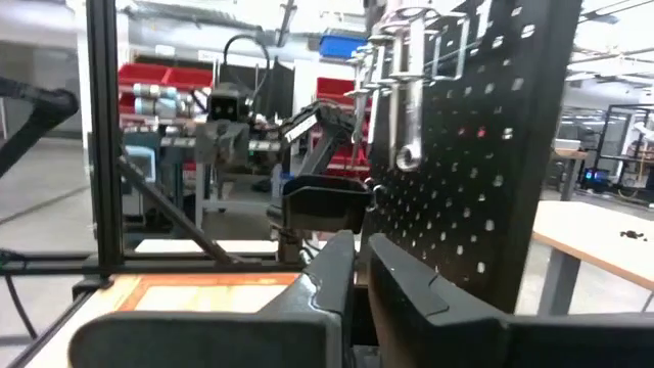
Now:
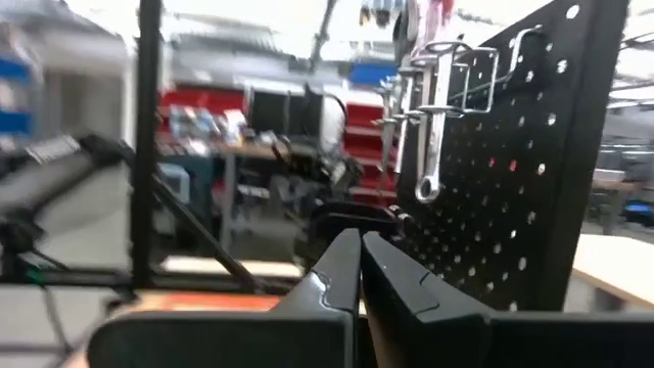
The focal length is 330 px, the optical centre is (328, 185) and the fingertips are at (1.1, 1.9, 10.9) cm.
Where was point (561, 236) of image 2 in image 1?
[524, 200]
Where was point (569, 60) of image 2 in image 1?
[534, 25]
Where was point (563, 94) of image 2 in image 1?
[529, 59]
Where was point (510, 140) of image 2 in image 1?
[478, 107]
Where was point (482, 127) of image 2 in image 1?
[452, 94]
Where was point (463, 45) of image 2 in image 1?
[433, 10]
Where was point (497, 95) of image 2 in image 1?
[466, 62]
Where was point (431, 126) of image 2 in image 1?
[405, 94]
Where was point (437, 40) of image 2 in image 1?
[407, 5]
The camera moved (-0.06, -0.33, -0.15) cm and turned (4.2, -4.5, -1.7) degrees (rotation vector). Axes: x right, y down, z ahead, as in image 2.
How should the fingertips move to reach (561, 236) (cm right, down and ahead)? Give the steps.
Same point in image 1: (524, 200)
Lens distortion: small
Corrected for the turn = (524, 200) rotated by (-4.2, 4.5, 1.7) degrees = (561, 232)
Disparity in y = 232 - 236 = -4 px, too small to triangulate
Depth by eye ~ 16.0 cm
Right of the camera = (x - centre x) * depth / focal length = (561 - 328) * 16.0 / 330 = 11.3 cm
Down from the camera = (y - centre y) * depth / focal length = (236 - 185) * 16.0 / 330 = 2.5 cm
Offset = (right, down, depth) - fingertips = (11.3, 2.5, 16.0) - (1.1, 1.9, 10.9) = (10.2, 0.6, 5.1) cm
Would the fingertips close on that exact spot? no
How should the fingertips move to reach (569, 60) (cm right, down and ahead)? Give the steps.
Same point in image 1: (534, 25)
Lens distortion: small
Corrected for the turn = (534, 25) rotated by (-4.2, 4.5, 1.7) degrees = (569, 53)
Disparity in y = 53 - 60 = -7 px, too small to triangulate
Depth by eye ~ 15.6 cm
Right of the camera = (x - centre x) * depth / focal length = (569 - 328) * 15.6 / 330 = 11.4 cm
Down from the camera = (y - centre y) * depth / focal length = (60 - 185) * 15.6 / 330 = -5.9 cm
Offset = (right, down, depth) - fingertips = (11.4, -5.9, 15.6) - (1.1, 1.9, 10.9) = (10.3, -7.8, 4.7) cm
Would the fingertips close on that exact spot? no
